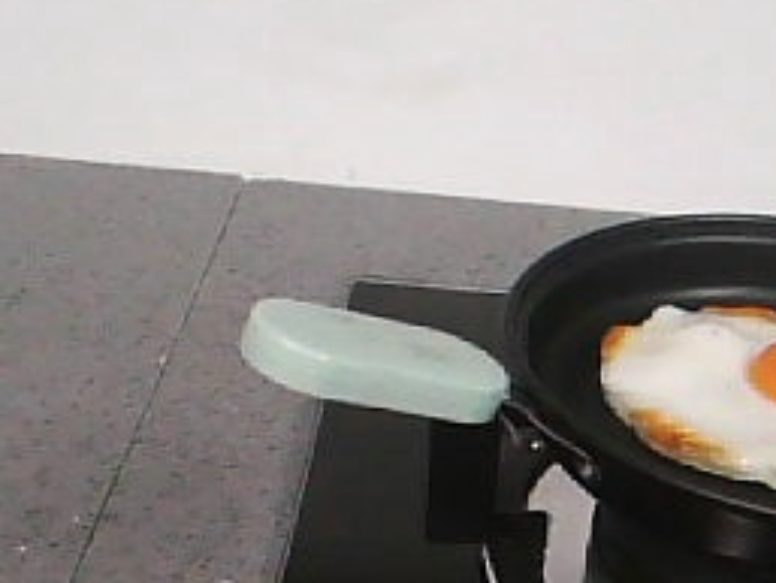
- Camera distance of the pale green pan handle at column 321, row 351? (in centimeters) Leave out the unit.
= 31.9
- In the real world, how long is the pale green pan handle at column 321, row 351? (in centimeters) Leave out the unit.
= 6.3
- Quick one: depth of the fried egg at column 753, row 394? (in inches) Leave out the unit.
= 15.9
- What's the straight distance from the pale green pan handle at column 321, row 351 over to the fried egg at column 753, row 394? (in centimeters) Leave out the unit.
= 13.8
